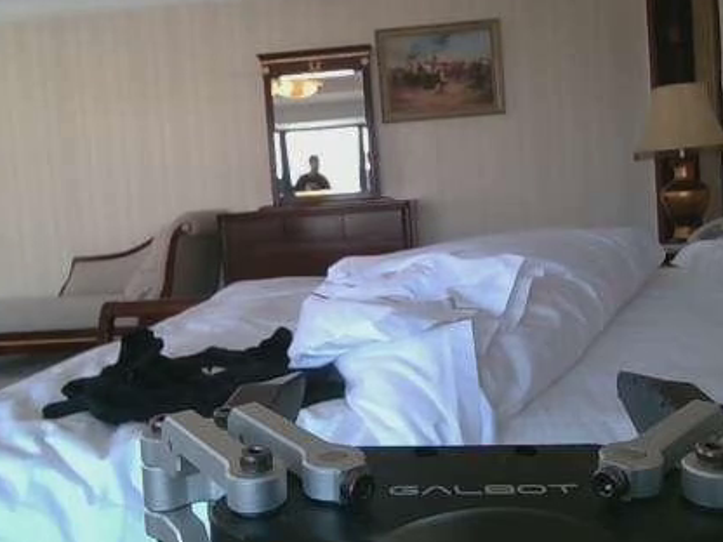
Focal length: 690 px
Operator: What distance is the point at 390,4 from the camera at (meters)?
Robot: 4.298
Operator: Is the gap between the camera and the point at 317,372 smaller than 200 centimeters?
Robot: Yes
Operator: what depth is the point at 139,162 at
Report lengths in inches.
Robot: 183.5
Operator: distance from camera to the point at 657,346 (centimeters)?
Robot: 134.6
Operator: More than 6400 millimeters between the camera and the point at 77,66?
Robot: No
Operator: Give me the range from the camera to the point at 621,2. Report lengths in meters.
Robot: 4.083
